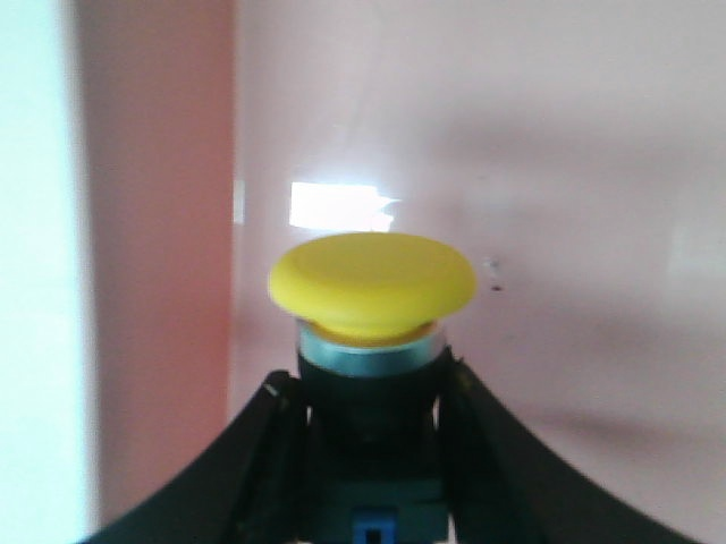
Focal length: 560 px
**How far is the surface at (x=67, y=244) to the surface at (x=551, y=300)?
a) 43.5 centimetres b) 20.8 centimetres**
b) 20.8 centimetres

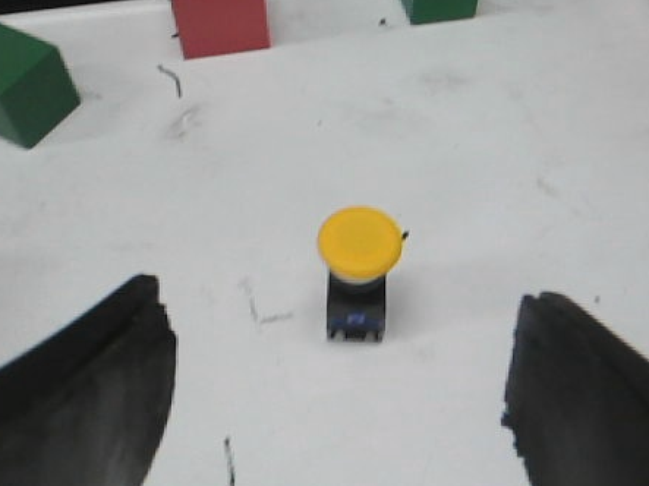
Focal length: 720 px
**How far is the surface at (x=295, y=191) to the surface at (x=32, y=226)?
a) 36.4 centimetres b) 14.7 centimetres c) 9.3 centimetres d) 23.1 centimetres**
b) 14.7 centimetres

